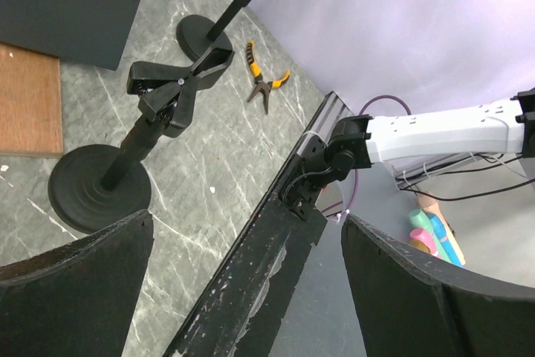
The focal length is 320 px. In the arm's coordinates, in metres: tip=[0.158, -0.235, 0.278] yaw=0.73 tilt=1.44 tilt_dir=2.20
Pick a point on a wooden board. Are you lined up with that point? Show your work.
Wooden board: at (4, 104)
Going straight down, the gripper lands at: (101, 297)
Gap right in the image ≈ -0.144 m
Gap up in the image ≈ 0.173 m
Image right, in the arm's axes = (cos(yaw), sin(yaw)) = (cos(0.73), sin(0.73)) = (0.745, 0.667)
Image up, in the arm's axes = (-sin(yaw), cos(yaw)) = (-0.667, 0.745)
Move = gap right · image right + gap up · image up = -0.144 · (0.745, 0.667) + 0.173 · (-0.667, 0.745) = (-0.223, 0.033) m
Target = tip + move = (0.158, -0.235) + (-0.223, 0.033) = (-0.065, -0.202) m
Length of the move = √((-0.223)² + 0.033²) = 0.225 m
Lined up (within 0.02 m)? 0.225 ≥ 0.02, so no
